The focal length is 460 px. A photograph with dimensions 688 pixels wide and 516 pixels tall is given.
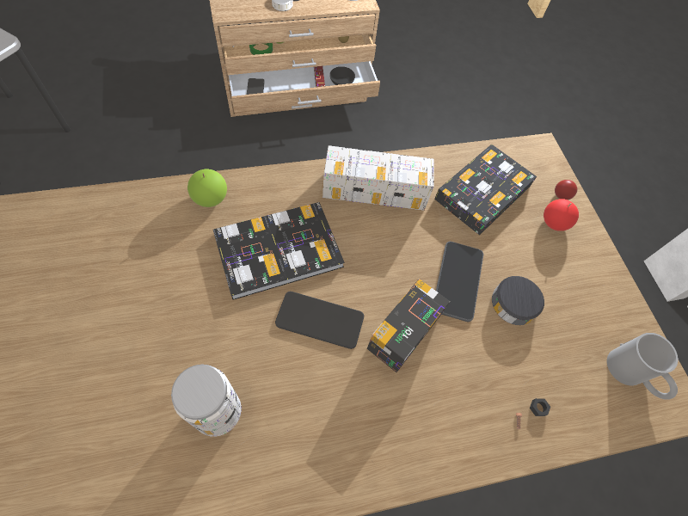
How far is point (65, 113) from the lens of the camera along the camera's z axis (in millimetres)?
2178

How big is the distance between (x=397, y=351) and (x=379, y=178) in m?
0.33

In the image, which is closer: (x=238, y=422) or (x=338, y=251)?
(x=238, y=422)

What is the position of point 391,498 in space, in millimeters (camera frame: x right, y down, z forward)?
(70, 353, 676)

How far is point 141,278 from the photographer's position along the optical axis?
0.81 metres

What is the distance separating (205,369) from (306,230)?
0.35 metres

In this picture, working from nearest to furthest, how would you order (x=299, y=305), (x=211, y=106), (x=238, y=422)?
1. (x=238, y=422)
2. (x=299, y=305)
3. (x=211, y=106)

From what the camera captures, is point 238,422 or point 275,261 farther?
point 275,261

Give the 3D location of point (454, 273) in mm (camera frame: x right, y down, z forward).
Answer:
(206, 30, 856)

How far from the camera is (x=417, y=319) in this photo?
0.74 meters

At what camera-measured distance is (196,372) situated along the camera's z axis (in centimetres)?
60.0

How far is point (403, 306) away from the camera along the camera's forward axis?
2.445ft

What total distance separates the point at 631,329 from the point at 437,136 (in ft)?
5.31

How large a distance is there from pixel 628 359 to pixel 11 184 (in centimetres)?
229.0

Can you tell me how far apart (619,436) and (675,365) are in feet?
0.47

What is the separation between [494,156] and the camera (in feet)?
3.17

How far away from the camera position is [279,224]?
869 millimetres

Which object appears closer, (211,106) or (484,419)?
(484,419)

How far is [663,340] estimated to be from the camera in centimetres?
74.3

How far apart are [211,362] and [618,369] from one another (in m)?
0.68

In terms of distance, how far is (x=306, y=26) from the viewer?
1.90 meters

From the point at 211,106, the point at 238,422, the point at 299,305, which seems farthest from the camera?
the point at 211,106

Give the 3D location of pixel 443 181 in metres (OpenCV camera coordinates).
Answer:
(0.210, -0.161, 0.970)
